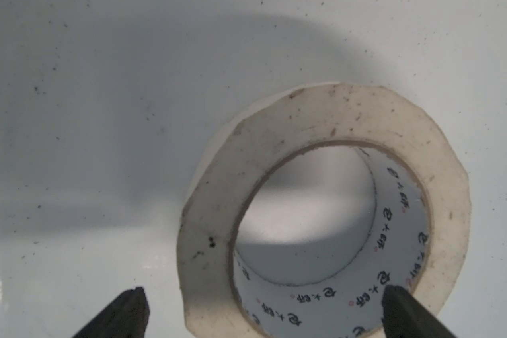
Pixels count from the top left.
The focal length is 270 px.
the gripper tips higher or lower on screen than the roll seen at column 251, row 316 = Higher.
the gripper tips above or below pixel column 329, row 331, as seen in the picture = Above.
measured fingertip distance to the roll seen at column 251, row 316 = 1.2 cm.
